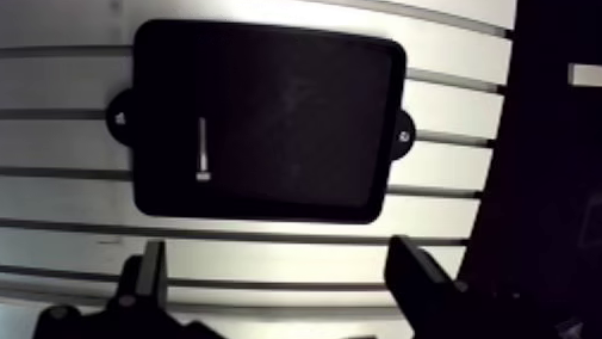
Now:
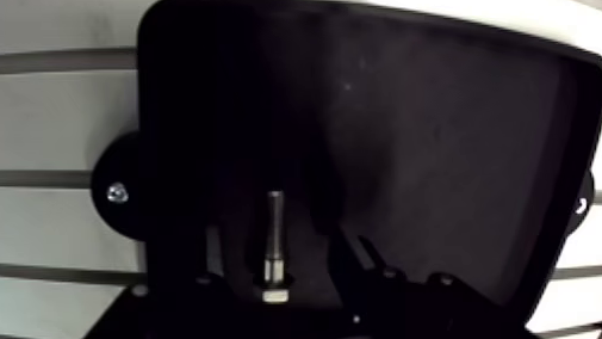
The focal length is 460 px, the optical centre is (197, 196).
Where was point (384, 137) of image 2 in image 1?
[260, 92]
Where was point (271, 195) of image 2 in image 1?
[199, 119]
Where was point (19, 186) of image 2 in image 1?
[63, 119]
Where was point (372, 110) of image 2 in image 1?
[252, 77]
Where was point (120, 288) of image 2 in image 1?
[116, 182]
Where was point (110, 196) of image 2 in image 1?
[117, 120]
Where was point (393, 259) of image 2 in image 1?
[274, 165]
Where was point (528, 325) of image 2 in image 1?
[390, 230]
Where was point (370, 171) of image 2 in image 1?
[253, 110]
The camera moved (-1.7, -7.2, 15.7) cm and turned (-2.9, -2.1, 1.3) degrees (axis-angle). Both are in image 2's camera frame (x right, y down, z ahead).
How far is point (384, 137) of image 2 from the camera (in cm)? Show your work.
Match in image 1: (260, 92)
Lens distortion: too large to triangulate
Depth ≈ 16.7 cm
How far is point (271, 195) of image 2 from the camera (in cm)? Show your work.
Match in image 1: (199, 119)
Lens distortion: small
Without the rotation = (199, 119) rotated by (2.9, 2.1, -1.3) degrees = (214, 95)
Disparity in y = 95 - 195 = -100 px
Pixels from centre = 95 - 196 = -101 px
Depth = (focal length · move down - pixels from centre · move ahead) / disparity = (460 · (-7.2) - (-101) · 15.7) / (-100) = (-3312 - (-1585.7)) / (-100) = -1726.3 / (-100) = 17.3 cm
